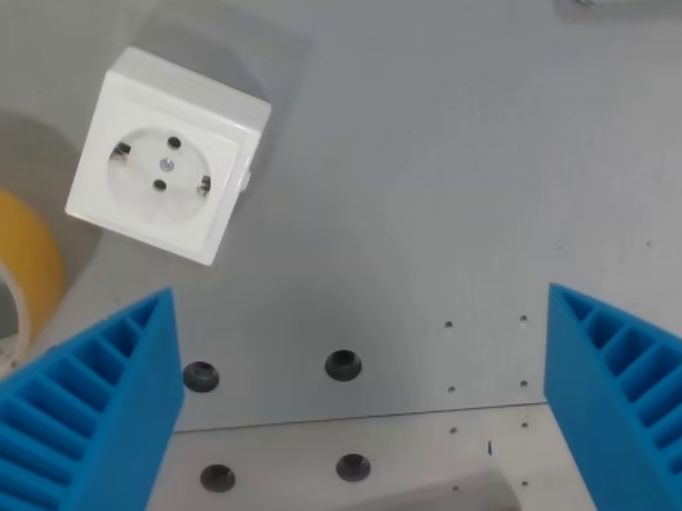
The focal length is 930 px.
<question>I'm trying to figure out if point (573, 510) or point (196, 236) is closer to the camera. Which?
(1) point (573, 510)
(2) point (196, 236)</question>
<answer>2</answer>
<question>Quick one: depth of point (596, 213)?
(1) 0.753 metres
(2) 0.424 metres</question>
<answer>2</answer>
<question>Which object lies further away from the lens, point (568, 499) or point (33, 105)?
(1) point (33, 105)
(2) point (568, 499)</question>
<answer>2</answer>
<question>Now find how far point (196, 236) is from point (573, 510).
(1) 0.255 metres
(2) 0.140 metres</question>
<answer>1</answer>
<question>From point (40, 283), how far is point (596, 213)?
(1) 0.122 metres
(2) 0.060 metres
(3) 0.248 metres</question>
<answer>3</answer>
